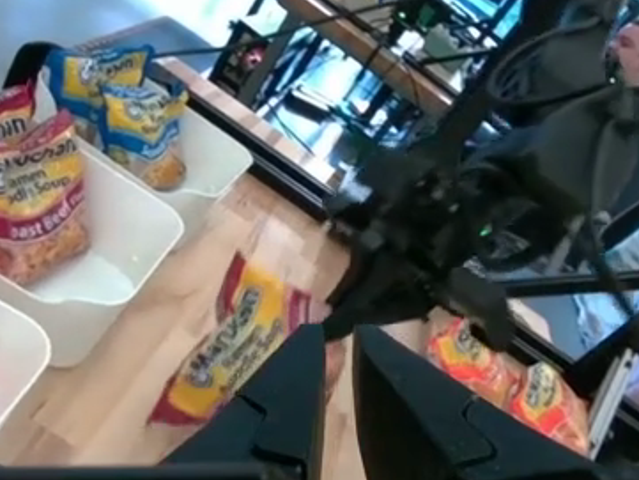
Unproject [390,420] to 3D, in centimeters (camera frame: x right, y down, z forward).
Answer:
(0.9, 2.5, 7.8)

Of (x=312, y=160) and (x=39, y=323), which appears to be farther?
(x=312, y=160)

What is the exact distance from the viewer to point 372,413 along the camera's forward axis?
0.284 ft

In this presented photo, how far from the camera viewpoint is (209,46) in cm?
336.5

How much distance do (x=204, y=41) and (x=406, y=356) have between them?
3.634m

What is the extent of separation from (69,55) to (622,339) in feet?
2.525

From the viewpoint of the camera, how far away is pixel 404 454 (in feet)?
0.238

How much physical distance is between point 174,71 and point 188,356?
0.552 metres

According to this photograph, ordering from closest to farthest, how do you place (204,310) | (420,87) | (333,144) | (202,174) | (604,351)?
(204,310) < (202,174) < (604,351) < (420,87) < (333,144)

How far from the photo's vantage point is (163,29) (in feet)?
10.694

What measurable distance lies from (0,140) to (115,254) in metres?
0.130

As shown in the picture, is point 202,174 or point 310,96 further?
point 310,96

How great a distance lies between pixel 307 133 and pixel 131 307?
284.9 cm

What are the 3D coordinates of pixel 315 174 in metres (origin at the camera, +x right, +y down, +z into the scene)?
(-0.007, -0.101, 0.892)

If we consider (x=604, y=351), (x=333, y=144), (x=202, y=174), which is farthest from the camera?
(x=333, y=144)

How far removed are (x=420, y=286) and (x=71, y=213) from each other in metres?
0.268

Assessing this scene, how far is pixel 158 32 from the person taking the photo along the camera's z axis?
3158 millimetres

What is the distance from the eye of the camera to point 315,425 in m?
0.066

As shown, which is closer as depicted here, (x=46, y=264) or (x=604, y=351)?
(x=46, y=264)

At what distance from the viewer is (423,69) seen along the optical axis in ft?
7.158

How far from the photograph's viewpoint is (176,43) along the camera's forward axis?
314.2 centimetres

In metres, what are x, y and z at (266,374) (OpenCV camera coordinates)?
(-0.008, 0.019, 0.082)

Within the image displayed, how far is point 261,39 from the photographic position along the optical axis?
2.662 metres
